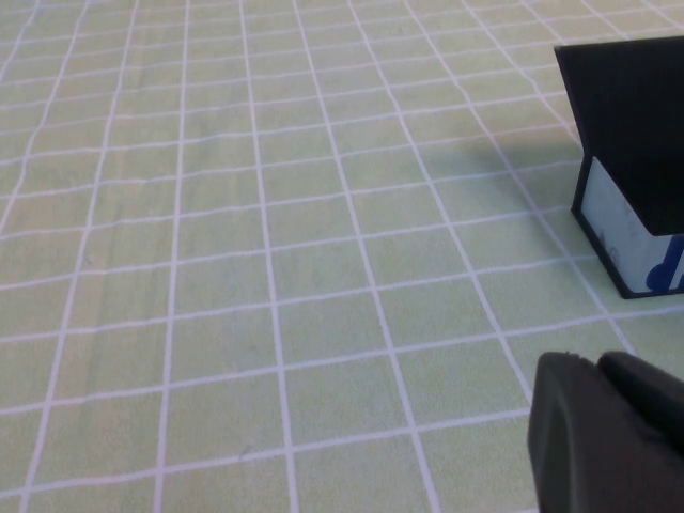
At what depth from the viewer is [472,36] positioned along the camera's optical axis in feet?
1.656

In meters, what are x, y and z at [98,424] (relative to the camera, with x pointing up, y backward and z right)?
(-0.064, -0.261, -0.096)

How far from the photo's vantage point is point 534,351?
0.906ft

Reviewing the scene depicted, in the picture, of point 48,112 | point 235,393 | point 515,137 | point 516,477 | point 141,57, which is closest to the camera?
point 516,477

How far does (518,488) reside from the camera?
0.762 feet

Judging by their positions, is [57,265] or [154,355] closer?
[154,355]

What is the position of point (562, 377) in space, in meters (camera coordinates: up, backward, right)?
(-0.017, -0.100, 0.035)

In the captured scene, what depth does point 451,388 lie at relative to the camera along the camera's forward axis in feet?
0.870

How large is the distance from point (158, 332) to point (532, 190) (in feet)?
0.693

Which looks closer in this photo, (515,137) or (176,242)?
(176,242)

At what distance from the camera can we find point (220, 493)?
0.776 ft

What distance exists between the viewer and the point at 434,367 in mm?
273

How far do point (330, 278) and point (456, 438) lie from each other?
10.3cm

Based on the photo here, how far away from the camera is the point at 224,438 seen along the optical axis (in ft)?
0.830

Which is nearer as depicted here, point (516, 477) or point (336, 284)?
point (516, 477)

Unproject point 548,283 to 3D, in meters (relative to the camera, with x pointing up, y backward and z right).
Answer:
(-0.009, -0.305, 0.099)

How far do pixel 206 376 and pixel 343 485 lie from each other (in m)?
0.077

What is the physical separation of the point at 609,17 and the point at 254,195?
344mm

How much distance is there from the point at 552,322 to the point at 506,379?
0.129 feet

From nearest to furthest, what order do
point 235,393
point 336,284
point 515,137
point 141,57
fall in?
point 235,393, point 336,284, point 515,137, point 141,57

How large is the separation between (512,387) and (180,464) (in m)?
0.134

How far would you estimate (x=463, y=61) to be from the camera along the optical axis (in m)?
0.476

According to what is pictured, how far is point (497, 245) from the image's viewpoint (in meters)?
0.326
